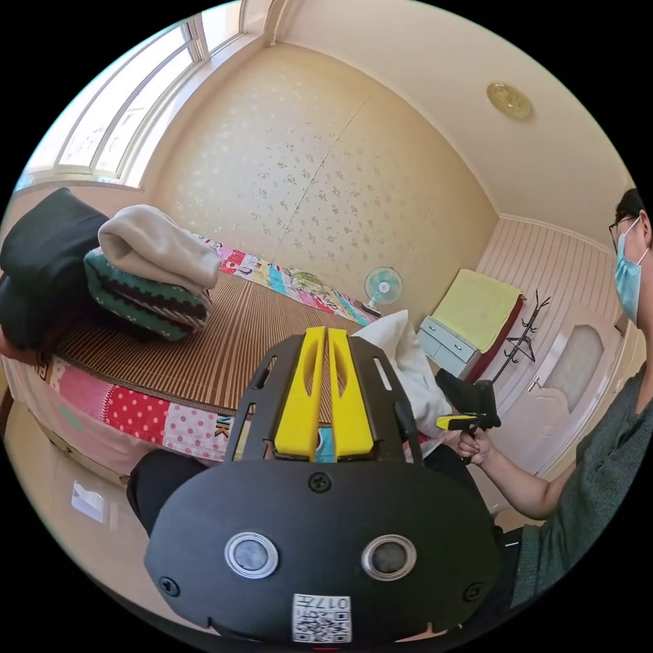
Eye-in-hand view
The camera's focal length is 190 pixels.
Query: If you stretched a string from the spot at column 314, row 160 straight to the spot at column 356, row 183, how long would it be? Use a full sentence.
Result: The vector from the spot at column 314, row 160 to the spot at column 356, row 183 has a length of 0.47 m.
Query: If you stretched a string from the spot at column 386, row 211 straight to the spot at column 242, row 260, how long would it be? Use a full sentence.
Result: The vector from the spot at column 386, row 211 to the spot at column 242, row 260 has a length of 1.53 m.
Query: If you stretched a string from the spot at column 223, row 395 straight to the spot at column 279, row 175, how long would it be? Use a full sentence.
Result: The vector from the spot at column 223, row 395 to the spot at column 279, row 175 has a length of 1.88 m.
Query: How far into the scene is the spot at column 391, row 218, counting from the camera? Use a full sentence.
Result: The depth of the spot at column 391, row 218 is 1.79 m.
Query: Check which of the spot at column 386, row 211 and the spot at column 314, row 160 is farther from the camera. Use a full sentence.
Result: From the camera's viewpoint, the farther of the spot at column 386, row 211 and the spot at column 314, row 160 is the spot at column 386, row 211.
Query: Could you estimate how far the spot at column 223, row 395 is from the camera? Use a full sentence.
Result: The spot at column 223, row 395 is at a depth of 0.32 m.
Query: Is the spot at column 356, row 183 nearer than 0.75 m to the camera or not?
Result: No.
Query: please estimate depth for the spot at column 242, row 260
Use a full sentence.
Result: The depth of the spot at column 242, row 260 is 1.35 m.
